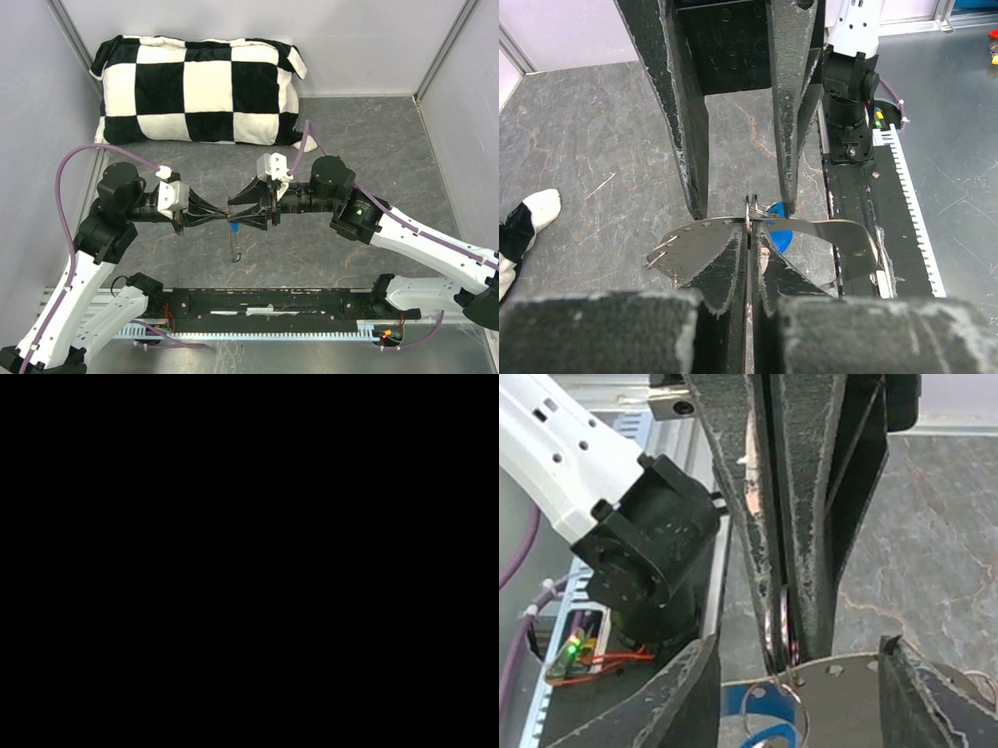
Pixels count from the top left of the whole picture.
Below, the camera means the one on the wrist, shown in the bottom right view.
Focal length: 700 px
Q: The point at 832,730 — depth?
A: 6.2 in.
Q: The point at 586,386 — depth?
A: 29.7 in.
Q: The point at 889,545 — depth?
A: 23.5 in.
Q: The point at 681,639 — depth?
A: 21.3 in.
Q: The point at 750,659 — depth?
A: 21.1 in.
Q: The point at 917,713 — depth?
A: 3.9 in.
